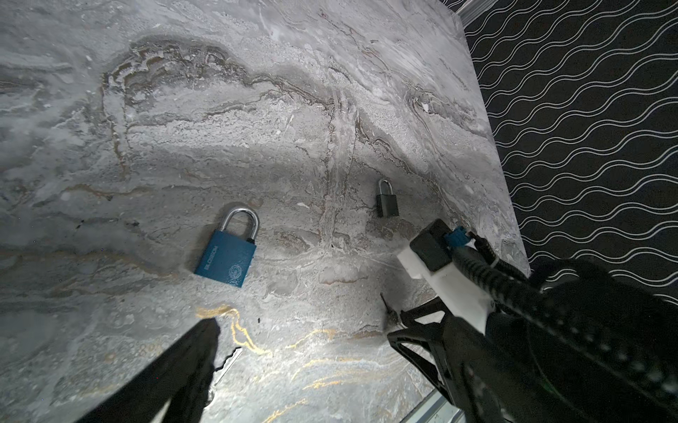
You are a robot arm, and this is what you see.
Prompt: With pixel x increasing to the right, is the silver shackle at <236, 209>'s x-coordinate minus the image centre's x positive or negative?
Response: negative

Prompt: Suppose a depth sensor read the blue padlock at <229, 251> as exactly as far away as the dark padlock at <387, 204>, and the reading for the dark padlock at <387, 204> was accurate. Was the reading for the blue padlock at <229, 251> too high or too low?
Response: too high

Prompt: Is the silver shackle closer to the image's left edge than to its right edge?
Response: yes

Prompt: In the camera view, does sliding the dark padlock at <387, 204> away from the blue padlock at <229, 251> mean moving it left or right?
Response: right

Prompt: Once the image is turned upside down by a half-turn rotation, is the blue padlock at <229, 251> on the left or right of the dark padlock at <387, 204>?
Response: right

